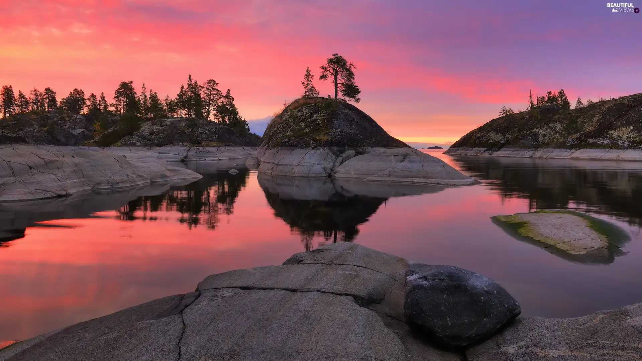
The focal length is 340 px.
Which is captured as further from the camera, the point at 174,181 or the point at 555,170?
the point at 555,170

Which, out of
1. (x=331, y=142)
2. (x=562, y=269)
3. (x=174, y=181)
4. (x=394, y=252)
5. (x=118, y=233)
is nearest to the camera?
(x=562, y=269)

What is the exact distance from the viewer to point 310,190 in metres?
27.6

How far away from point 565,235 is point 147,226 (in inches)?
638

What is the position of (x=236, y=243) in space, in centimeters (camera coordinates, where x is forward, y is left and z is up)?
(1234, 307, -228)

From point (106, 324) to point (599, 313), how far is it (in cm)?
840

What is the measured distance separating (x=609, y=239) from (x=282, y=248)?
1133cm

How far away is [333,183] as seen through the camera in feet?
106

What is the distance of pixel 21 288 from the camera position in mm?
7938

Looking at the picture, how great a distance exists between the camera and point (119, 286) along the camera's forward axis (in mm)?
8094

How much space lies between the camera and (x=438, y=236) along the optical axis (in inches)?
531

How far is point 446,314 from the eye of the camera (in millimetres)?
5492

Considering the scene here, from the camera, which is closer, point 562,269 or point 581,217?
point 562,269

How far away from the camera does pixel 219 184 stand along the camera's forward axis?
105 feet

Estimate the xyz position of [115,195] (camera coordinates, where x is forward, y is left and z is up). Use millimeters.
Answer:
(23062, 13964, -987)

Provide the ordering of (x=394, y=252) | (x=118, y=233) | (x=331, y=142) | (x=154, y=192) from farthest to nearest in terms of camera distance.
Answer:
(x=331, y=142)
(x=154, y=192)
(x=118, y=233)
(x=394, y=252)

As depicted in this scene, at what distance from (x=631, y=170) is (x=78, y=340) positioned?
6164 centimetres

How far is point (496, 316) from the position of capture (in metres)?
5.62

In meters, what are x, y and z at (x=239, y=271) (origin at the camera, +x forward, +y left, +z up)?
(8.14, 1.95, -2.18)

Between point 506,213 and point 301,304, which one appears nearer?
point 301,304

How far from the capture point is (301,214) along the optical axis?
59.0 feet

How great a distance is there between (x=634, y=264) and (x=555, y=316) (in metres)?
5.21

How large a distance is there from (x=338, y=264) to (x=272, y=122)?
5480 centimetres
